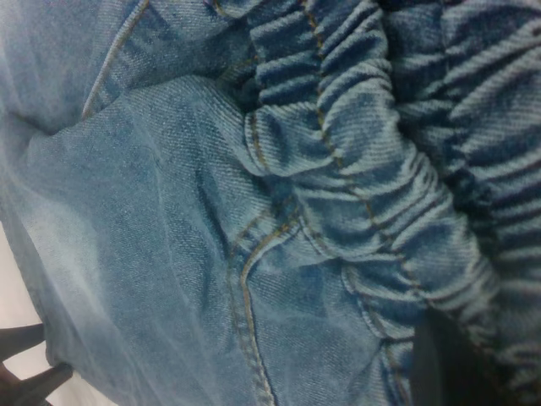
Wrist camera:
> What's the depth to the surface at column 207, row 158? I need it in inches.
5.8 in
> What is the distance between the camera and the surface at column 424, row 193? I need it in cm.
10.2 cm
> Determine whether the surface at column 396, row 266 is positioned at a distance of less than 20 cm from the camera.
yes
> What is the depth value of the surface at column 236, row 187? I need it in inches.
5.6 in
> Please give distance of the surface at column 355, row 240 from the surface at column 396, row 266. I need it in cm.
1.1 cm
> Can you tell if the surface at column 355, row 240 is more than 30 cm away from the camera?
no
